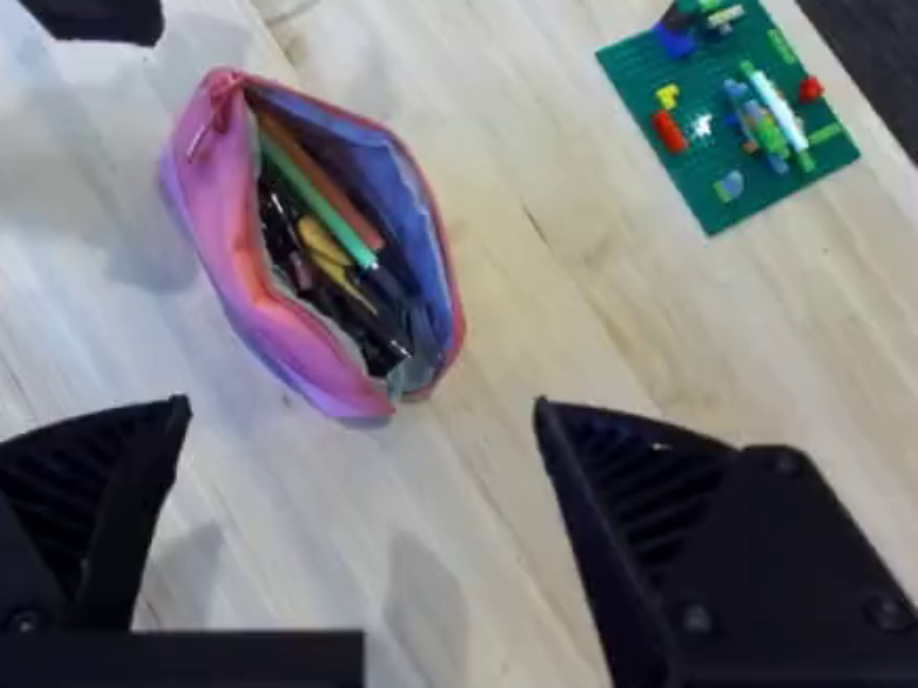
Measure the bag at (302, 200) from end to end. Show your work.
Actual span ≈ 19.9 cm
Opposite edges: (237, 73), (402, 395)
Span in the image = √((402 - 237)² + (395 - 73)²) = 362 px
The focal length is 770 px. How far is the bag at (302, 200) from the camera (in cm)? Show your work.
Distance = focal length × actual span / span in the image = 770 × 19.9 / 362 = 42.3 cm
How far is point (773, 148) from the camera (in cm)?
55.5
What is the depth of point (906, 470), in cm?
54.0
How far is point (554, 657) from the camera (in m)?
0.463
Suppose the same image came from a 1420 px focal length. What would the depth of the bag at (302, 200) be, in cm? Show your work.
Distance = focal length × actual span / span in the image = 1420 × 19.9 / 362 = 78.1 cm
